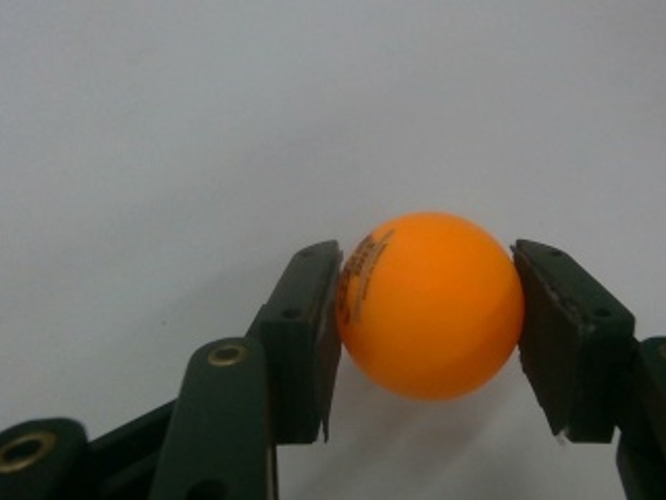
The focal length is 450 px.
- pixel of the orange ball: (431, 307)
